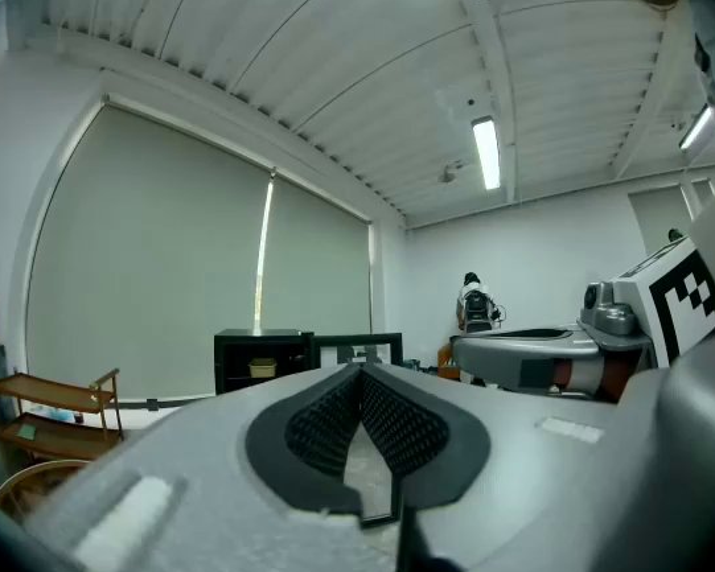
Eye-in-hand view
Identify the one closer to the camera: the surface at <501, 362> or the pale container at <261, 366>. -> the surface at <501, 362>
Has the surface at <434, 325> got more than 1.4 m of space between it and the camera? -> yes
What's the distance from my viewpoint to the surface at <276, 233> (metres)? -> about 1.80 m
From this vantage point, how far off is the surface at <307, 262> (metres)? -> about 2.09 m
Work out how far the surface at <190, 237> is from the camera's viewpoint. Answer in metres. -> about 1.19 m
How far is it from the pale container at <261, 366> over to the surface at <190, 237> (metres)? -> about 1.17 m
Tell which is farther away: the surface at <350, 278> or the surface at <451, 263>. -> the surface at <451, 263>
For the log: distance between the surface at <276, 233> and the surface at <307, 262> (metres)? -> about 0.45 m
